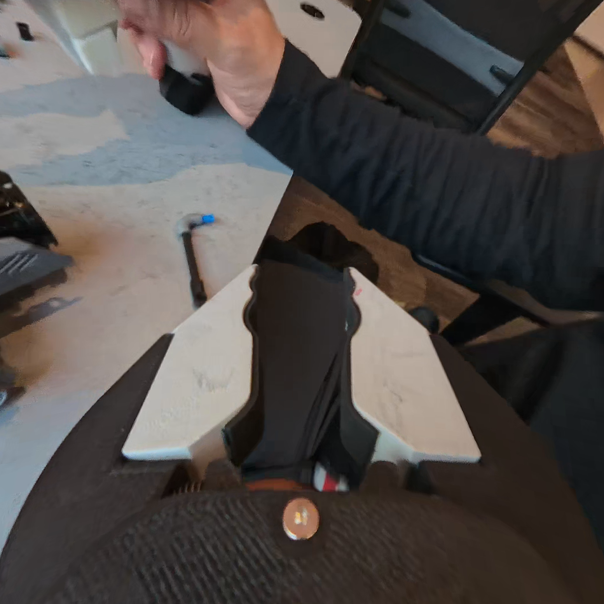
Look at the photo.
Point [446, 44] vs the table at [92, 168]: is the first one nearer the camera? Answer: Nope.
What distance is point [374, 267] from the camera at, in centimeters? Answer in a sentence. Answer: In camera coordinates, point [374, 267] has a depth of 60.3 centimeters.
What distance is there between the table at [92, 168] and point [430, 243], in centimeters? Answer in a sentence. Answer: As the crow flies, the table at [92, 168] to point [430, 243] is 27.0 centimeters.
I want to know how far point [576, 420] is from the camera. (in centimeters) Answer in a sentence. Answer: Measured from the camera, point [576, 420] is 18.6 centimeters away.
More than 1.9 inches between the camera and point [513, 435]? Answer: Yep.
